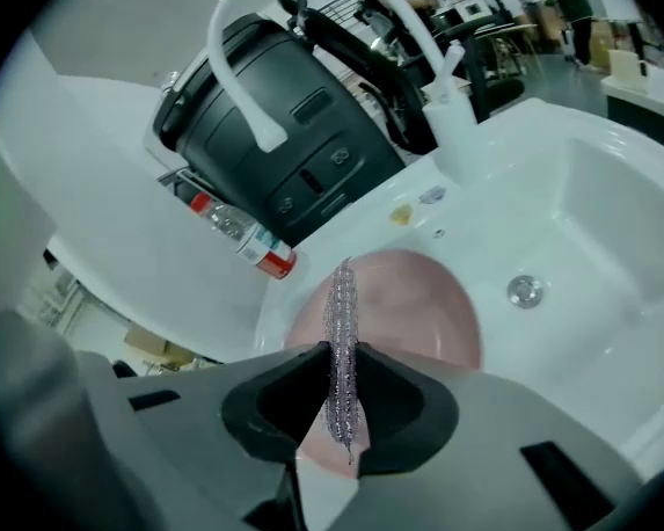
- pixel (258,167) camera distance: 17.9 inches.
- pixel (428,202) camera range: 9.0 inches.
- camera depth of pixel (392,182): 10.9 inches.
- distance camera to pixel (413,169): 10.1 inches.
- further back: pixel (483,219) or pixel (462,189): Pixel (462,189).
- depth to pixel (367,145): 18.0 inches.
